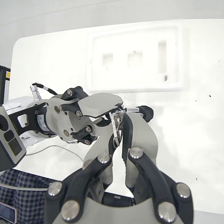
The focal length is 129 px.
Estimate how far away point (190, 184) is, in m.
0.40
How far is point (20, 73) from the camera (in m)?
0.54
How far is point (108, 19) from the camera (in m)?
1.07
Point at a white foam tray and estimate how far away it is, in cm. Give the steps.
Position in the image: (138, 81)
Edges: (86, 58), (185, 55)
Size in the image = √((185 − 86)² + (58 − 55)²) = 99 px
Physical size ≈ 31.8 cm
Distance from the camera = focal length × physical size / size in the image = 129 × 31.8 / 99 = 41.4 cm
